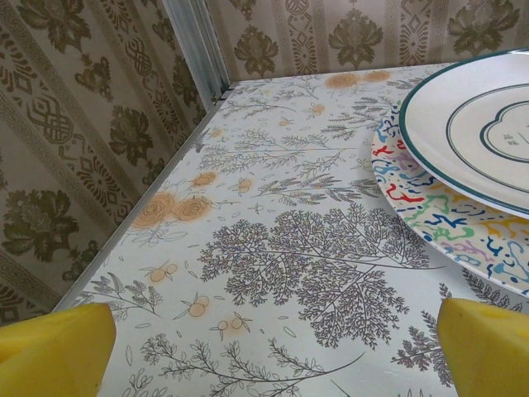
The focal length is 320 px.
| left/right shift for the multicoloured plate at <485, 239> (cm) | right by 12 |
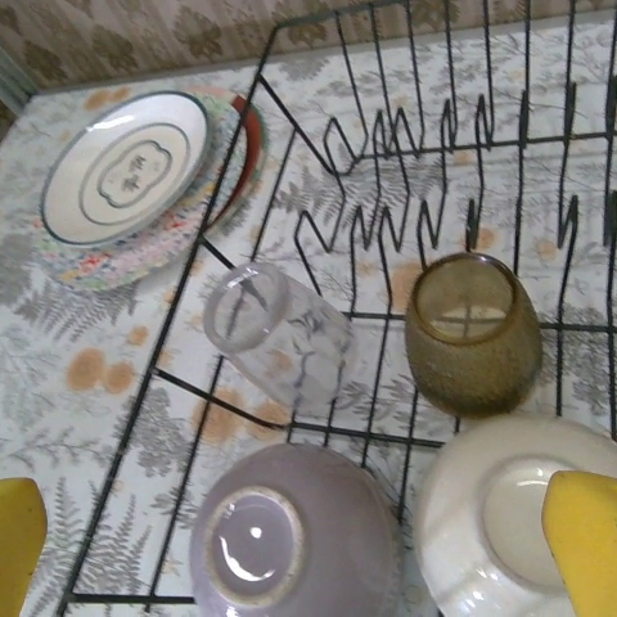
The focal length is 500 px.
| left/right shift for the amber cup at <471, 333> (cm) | right by 8 |
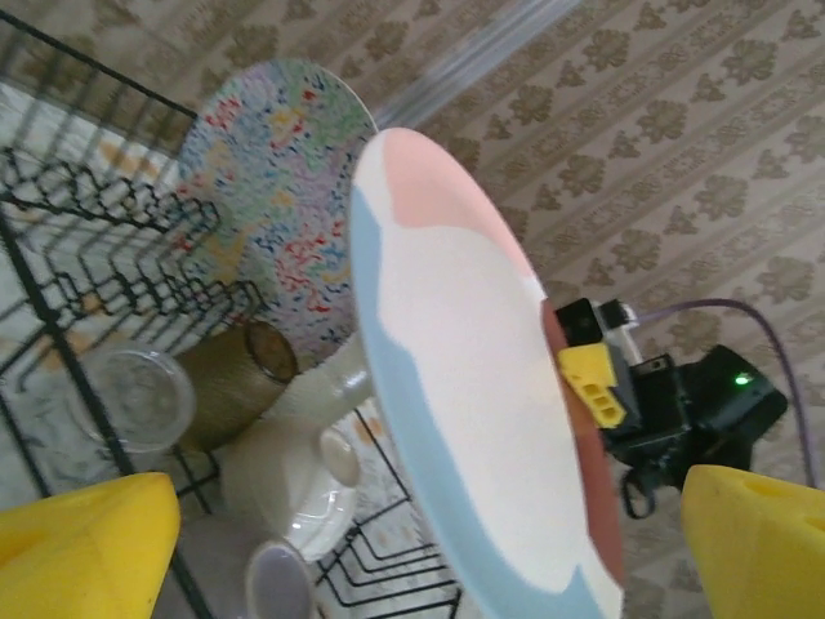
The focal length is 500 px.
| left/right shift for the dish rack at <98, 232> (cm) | left by 27 |
